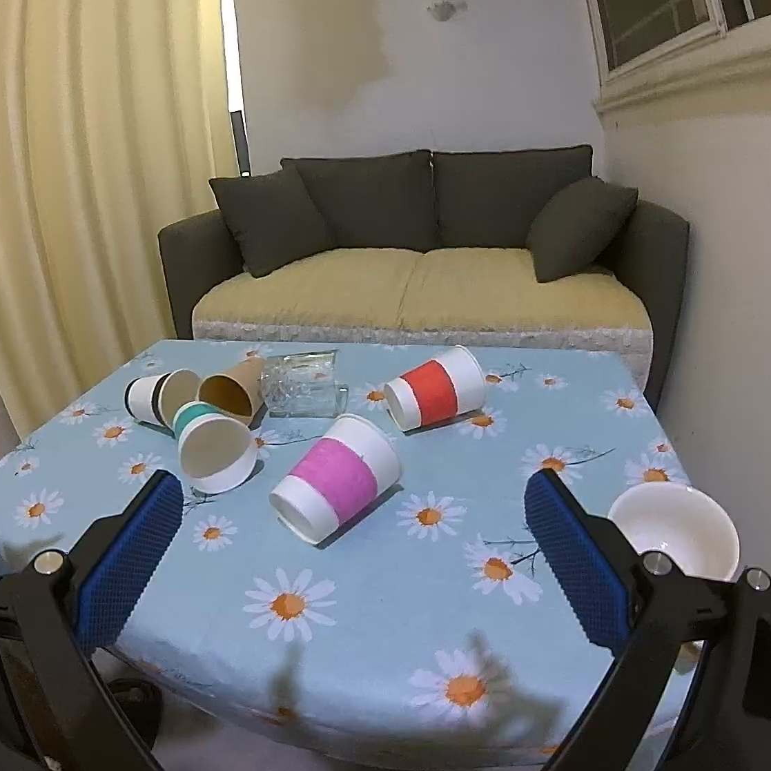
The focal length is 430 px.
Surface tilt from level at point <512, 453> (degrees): 0
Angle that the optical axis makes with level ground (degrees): 29
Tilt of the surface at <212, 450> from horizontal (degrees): 81
